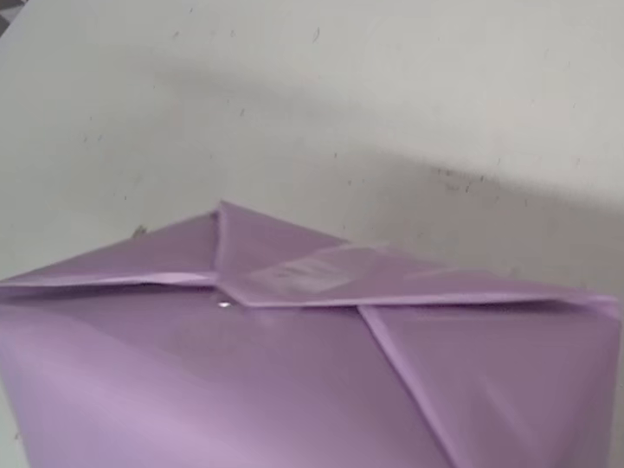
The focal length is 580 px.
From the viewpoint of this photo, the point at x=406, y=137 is 30cm away.
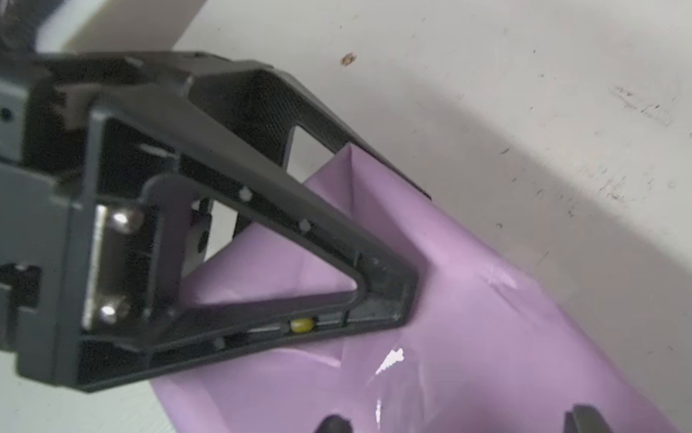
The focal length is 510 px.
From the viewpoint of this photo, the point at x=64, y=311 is 13cm away.
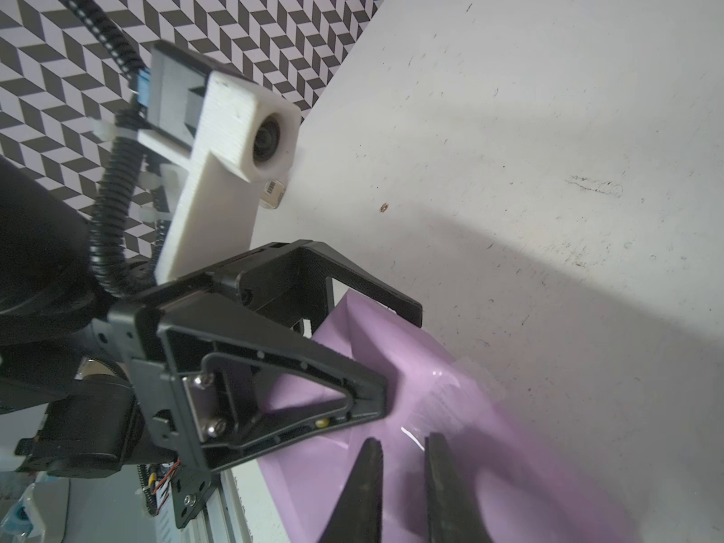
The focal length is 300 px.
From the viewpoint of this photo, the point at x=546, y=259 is 21cm away.
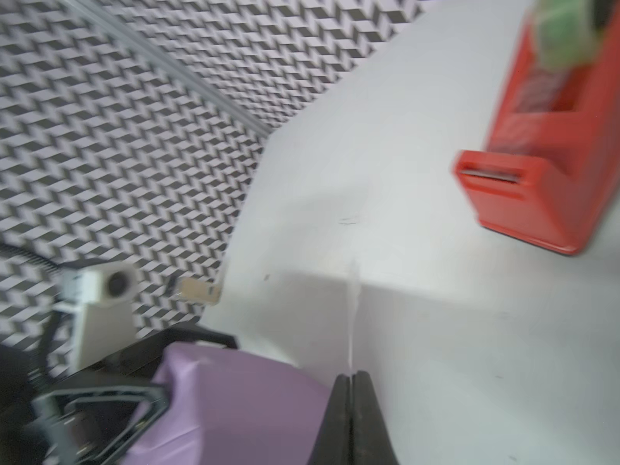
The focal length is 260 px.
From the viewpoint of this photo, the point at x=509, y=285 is 14cm away.
